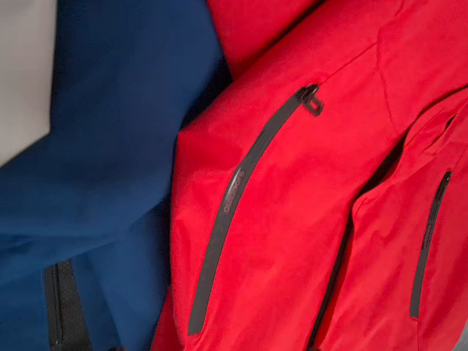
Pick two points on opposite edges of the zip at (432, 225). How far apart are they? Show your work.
Real size: about 17.1 cm
Opposite edges: (411, 316), (445, 172)
Apparent size = sqrt((445 - 411)^2 + (316 - 172)^2) = 148 px
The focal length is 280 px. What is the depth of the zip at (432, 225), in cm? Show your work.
Distance = focal length * real size / apparent size = 280 * 17.1 / 148 = 32.4 cm
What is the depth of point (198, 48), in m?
0.126
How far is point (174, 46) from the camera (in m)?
0.121
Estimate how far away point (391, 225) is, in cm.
30.4
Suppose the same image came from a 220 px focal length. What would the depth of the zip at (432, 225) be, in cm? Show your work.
Distance = focal length * real size / apparent size = 220 * 17.1 / 148 = 25.4 cm
